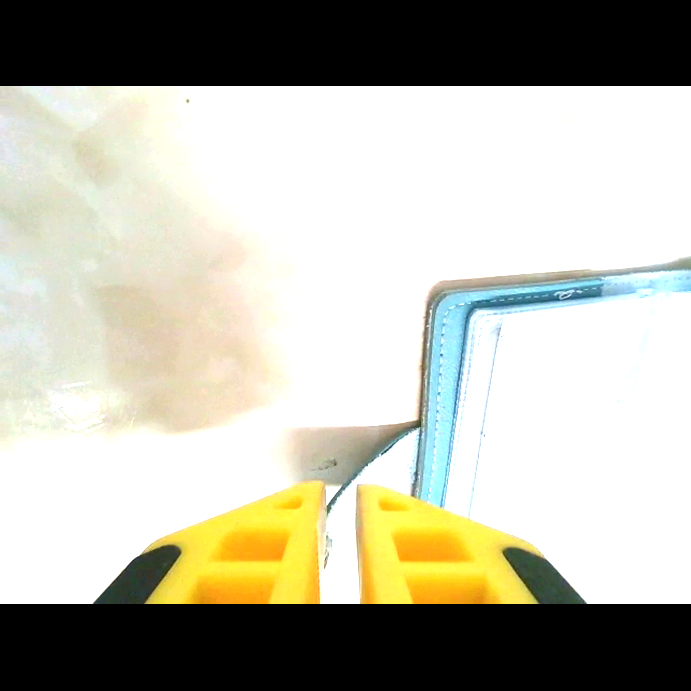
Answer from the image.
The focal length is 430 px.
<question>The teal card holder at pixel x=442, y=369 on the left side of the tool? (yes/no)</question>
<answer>no</answer>
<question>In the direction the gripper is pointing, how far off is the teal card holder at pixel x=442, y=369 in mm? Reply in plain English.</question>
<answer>Something like 35 mm.</answer>
